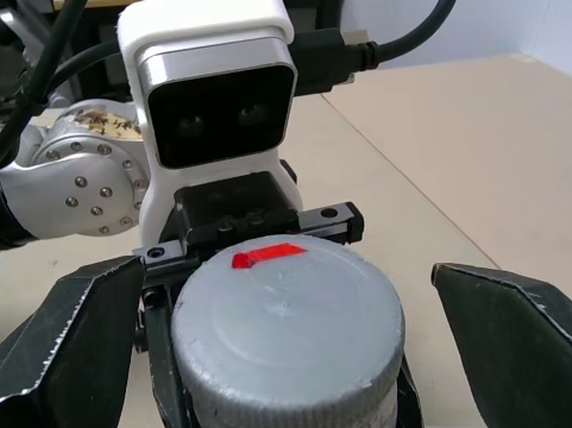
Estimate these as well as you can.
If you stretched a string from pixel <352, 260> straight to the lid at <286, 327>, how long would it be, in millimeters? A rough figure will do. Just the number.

25

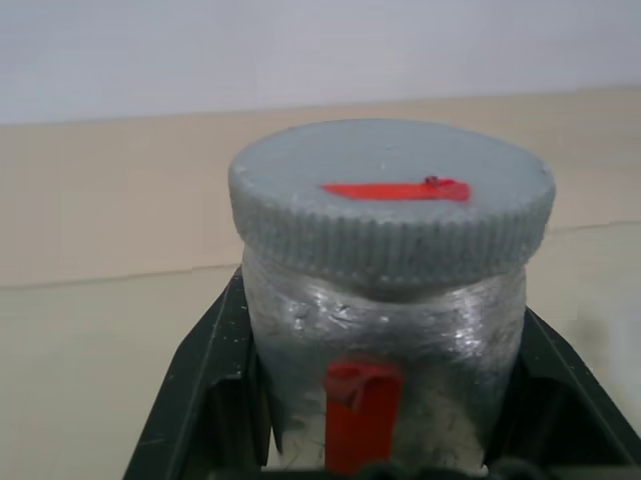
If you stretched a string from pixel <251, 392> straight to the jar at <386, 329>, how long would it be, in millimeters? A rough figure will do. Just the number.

24

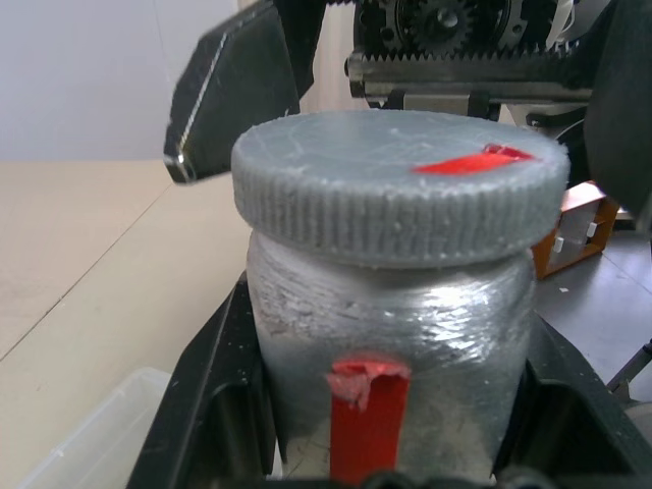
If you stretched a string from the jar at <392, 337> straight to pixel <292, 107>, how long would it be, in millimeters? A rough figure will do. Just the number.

76

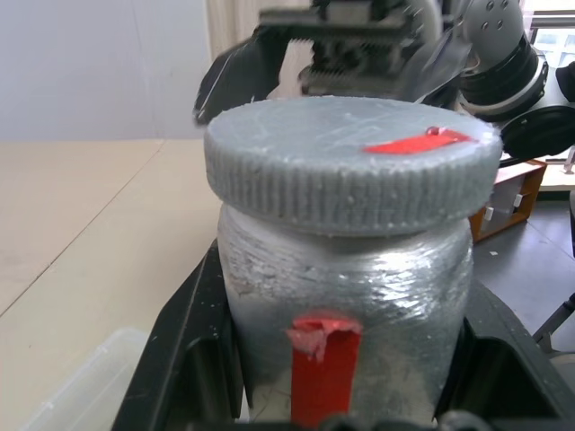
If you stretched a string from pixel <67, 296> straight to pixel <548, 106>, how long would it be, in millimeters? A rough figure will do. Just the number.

429

